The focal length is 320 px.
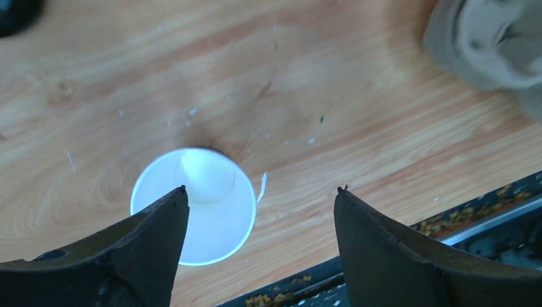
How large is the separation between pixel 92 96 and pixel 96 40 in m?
0.05

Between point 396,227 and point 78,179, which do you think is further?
point 78,179

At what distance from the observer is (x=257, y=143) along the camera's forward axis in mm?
334

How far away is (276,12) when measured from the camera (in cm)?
31.4

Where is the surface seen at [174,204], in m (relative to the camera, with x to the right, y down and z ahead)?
(-0.039, 0.020, 0.126)

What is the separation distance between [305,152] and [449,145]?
165mm

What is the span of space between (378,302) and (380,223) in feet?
0.08

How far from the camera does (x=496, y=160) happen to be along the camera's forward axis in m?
0.37

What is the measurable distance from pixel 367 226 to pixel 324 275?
0.30m

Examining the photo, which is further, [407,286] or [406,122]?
[406,122]

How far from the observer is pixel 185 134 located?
0.32 metres

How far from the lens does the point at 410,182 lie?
36.3 centimetres

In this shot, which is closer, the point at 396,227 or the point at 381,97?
the point at 396,227

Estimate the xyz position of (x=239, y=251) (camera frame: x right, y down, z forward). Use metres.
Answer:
(-0.035, 0.109, 0.353)

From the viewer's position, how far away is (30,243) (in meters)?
0.32

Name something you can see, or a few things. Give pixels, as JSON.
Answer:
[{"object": "open cup", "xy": [194, 208]}]

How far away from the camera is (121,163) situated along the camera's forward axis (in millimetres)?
321

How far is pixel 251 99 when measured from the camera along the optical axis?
32.6 cm
